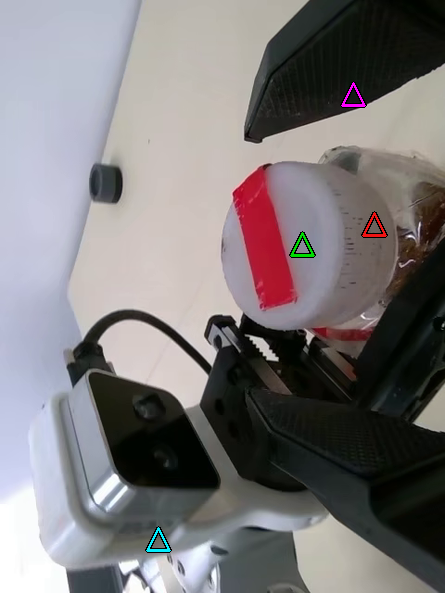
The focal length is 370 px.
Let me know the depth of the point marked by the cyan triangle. About 104 mm.
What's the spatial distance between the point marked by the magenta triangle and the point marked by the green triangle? About 34 mm.
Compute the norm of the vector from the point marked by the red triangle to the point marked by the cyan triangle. About 105 mm.
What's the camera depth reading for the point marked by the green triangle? About 87 mm.
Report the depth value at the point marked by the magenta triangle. About 79 mm.
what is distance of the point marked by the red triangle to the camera About 89 mm.
